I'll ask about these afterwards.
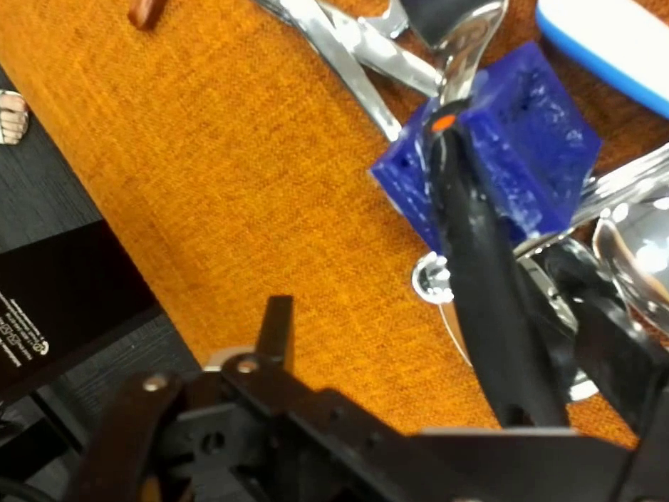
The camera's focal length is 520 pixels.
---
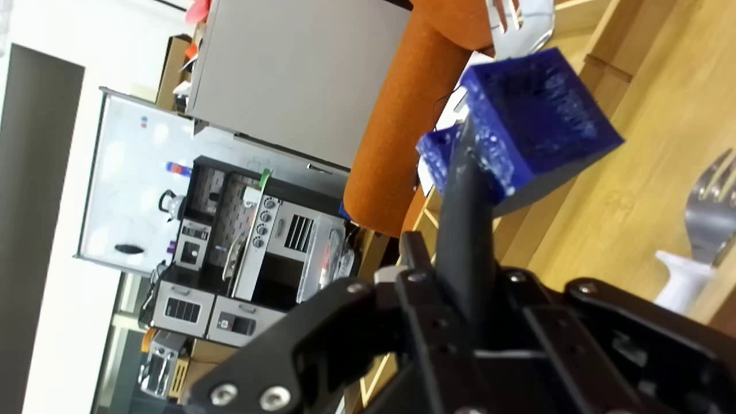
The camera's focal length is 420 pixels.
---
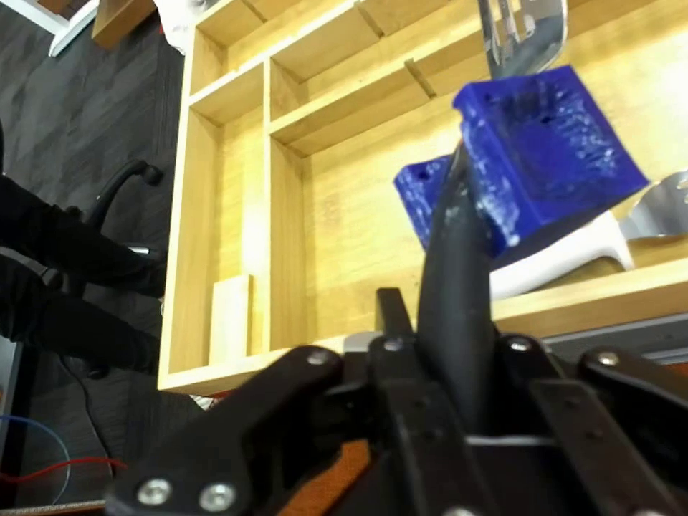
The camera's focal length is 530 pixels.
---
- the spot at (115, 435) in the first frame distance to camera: 92 millimeters
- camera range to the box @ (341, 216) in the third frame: 308 millimeters
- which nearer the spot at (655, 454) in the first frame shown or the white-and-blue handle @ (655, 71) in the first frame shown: the spot at (655, 454) in the first frame shown
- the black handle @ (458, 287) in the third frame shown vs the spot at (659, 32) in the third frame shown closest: the black handle @ (458, 287) in the third frame shown
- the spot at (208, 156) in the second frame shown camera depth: 2025 millimeters
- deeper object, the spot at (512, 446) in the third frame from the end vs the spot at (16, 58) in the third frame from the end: the spot at (16, 58) in the third frame from the end
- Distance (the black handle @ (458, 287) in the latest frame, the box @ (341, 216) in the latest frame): 175 millimeters
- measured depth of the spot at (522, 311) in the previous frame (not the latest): 107 millimeters
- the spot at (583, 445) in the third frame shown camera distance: 86 millimeters
